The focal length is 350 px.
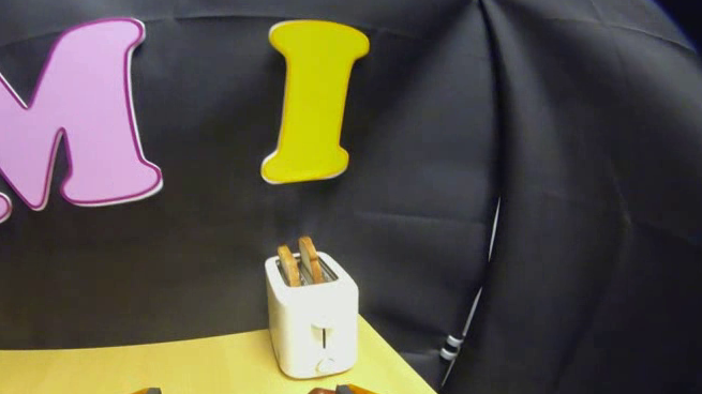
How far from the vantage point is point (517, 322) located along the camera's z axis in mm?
547

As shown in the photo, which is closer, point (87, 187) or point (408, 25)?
point (87, 187)

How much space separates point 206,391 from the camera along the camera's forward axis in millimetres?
408

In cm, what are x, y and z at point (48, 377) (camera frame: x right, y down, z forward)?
(-50.5, 35.5, 34.0)

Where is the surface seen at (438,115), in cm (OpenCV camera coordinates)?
(17.1, -17.2, 61.4)

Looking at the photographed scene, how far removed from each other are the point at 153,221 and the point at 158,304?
18.5 centimetres

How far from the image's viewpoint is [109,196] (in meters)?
0.393

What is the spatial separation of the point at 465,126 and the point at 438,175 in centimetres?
11.9

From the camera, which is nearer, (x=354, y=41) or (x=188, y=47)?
(x=188, y=47)

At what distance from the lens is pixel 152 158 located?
419 millimetres

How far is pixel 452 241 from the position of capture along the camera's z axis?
655 millimetres

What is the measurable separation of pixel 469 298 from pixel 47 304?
82.4 cm

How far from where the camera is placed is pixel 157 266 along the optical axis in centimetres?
48.0

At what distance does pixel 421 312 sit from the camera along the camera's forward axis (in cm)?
68.4

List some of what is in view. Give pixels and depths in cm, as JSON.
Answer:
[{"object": "white toaster", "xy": [311, 317], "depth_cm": 44.0}]

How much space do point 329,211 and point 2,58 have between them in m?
0.615

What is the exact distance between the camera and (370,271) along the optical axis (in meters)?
0.663

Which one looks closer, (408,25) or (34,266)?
(34,266)
